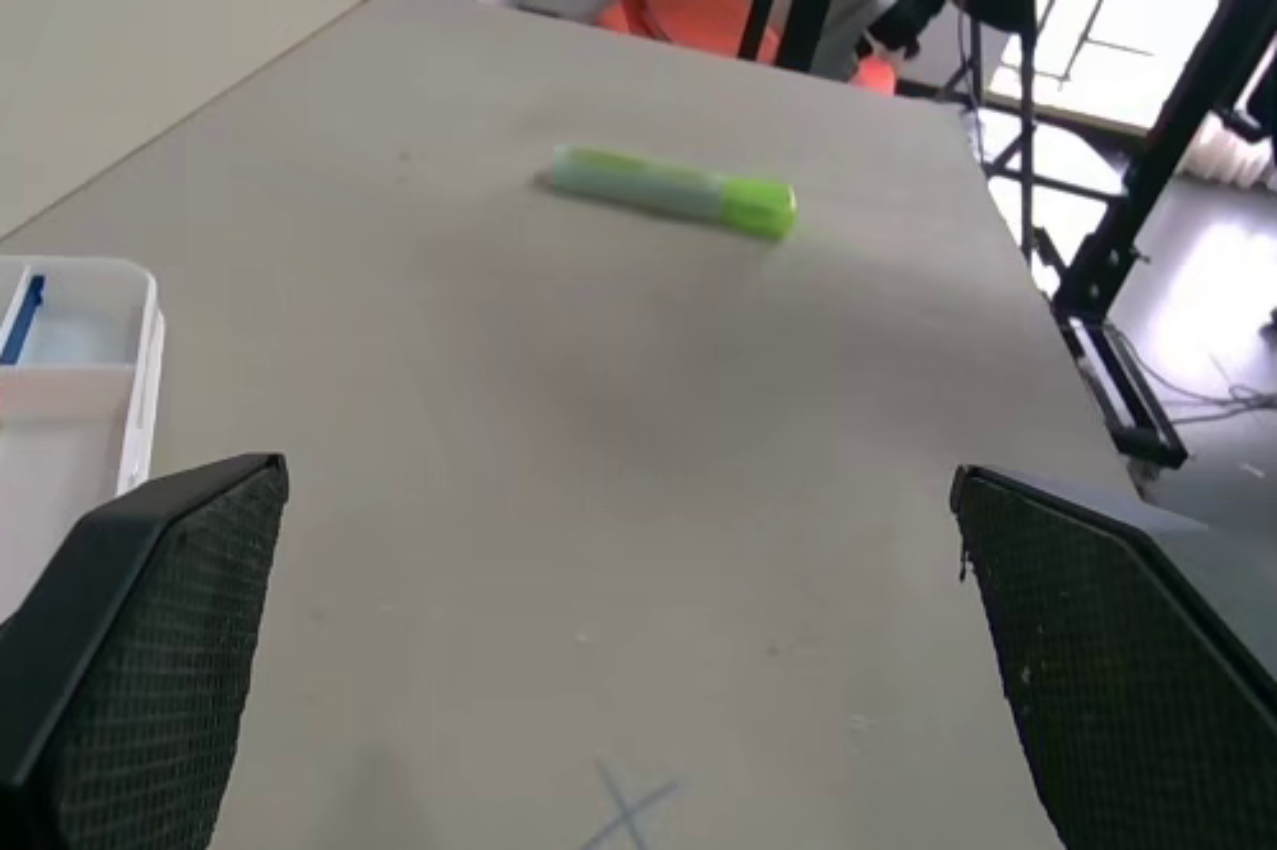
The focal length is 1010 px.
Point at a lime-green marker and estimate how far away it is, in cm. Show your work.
Position in the image: (754, 205)
Opposite edges: (557, 160), (795, 216)
Span in pixels = sqrt((795 - 557)^2 + (216 - 160)^2) = 244 px
Physical span: about 10.8 cm
Depth = focal length * physical span / span in pixels = 1010 * 10.8 / 244 = 44.7 cm
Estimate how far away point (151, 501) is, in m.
0.080
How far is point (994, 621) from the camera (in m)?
0.095
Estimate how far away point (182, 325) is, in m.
0.302
